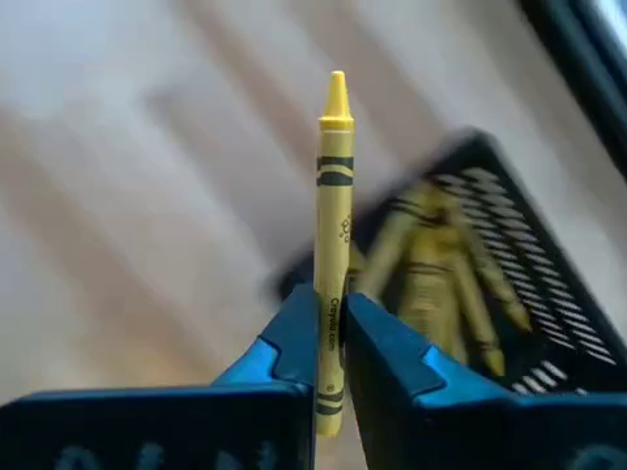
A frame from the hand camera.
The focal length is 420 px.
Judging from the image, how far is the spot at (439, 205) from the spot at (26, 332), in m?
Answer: 0.23 meters
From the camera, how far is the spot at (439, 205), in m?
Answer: 0.22 meters
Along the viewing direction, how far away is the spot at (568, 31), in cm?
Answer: 22 centimeters
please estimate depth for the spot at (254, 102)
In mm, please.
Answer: 217 millimeters
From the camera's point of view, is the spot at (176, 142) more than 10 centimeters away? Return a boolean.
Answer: true
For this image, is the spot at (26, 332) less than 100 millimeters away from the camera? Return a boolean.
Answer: false
